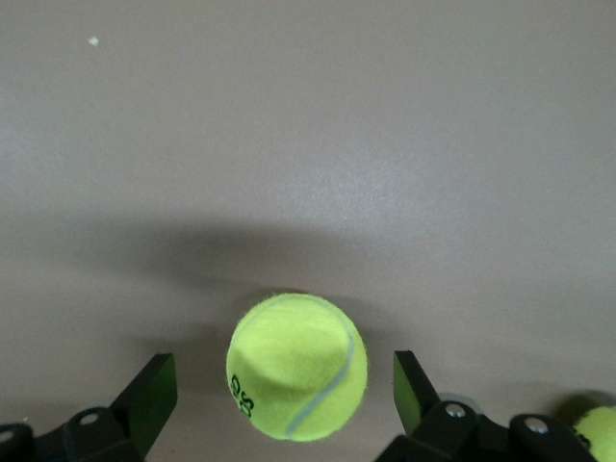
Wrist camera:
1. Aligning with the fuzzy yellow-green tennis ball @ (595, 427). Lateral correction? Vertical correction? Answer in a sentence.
Go 158 millimetres to the right and 44 millimetres down.
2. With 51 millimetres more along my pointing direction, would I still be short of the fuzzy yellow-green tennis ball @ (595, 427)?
No
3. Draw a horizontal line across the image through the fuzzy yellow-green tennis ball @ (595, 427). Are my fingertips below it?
No.
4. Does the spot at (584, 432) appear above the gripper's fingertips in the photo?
No.
